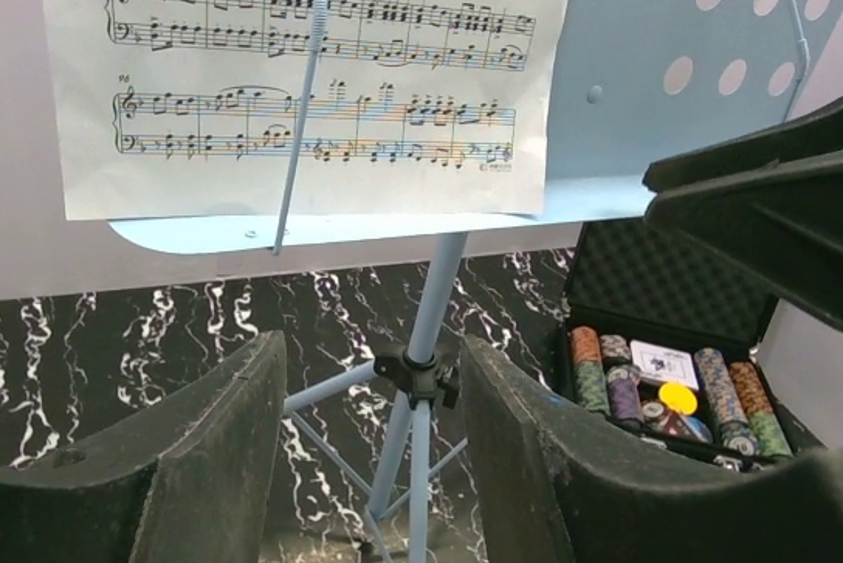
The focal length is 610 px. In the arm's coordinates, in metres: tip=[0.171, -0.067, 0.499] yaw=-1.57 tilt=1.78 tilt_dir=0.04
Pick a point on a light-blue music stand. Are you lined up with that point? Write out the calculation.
Light-blue music stand: pixel (705, 8)
Spot straight below the gripper: below the image
Gap right in the image ≈ 0.158 m
Gap up in the image ≈ 0.213 m
Image right, in the arm's axes = (cos(yaw), sin(yaw)) = (cos(-1.57), sin(-1.57)) = (0.001, -1.000)
Image up, in the arm's axes = (-sin(yaw), cos(yaw)) = (1.000, 0.001)
Move = gap right × image right + gap up × image up = 0.158 × (0.001, -1.000) + 0.213 × (1.000, 0.001) = (0.213, -0.158) m
Goal = tip + move = (0.171, -0.067) + (0.213, -0.158) = (0.384, -0.225) m
Length of the move = √(0.213² + (-0.158)²) = 0.265 m
Lined up (within 0.02 m)? 0.265 ≥ 0.02, so no
